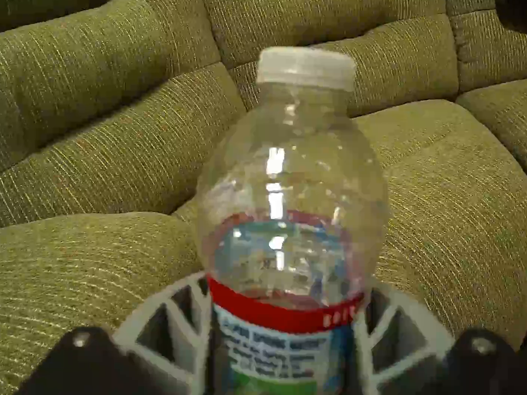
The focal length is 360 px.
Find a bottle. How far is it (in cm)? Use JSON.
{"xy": [292, 188], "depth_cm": 9.2}
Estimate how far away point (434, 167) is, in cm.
55.5
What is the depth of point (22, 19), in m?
0.54
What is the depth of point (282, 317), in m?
0.09
